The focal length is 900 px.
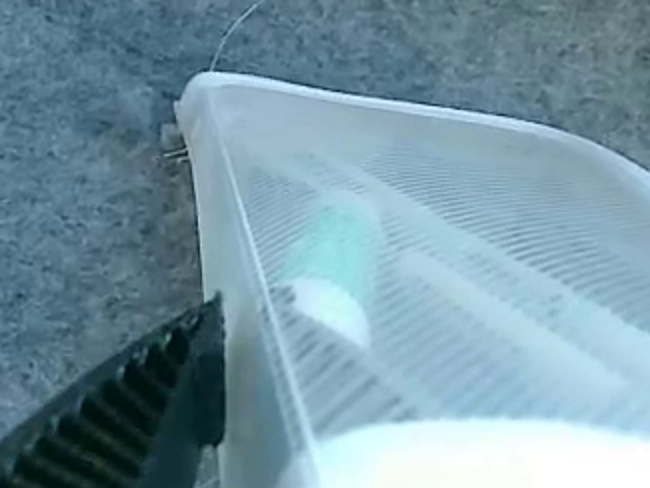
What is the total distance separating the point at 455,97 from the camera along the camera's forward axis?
28.6 centimetres

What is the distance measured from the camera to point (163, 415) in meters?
0.115

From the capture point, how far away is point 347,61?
283 mm

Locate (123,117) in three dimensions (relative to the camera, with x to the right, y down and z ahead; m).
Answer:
(-0.062, -0.039, 0.270)

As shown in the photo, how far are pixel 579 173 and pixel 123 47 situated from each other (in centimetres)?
14.3

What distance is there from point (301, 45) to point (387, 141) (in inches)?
1.92

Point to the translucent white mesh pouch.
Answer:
(493, 279)

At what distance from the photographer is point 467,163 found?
0.845 feet

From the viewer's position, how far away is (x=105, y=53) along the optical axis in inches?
10.72

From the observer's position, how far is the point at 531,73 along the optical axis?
29.1 cm

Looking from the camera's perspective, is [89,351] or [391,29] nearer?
[89,351]

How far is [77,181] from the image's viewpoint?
10.41 inches

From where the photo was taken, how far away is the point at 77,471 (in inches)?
4.02

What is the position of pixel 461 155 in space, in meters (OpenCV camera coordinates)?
(0.039, -0.025, 0.261)

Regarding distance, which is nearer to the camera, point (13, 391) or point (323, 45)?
point (13, 391)

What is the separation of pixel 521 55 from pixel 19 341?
0.178m

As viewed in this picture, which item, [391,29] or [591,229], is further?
[391,29]

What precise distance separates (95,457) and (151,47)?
0.632 ft
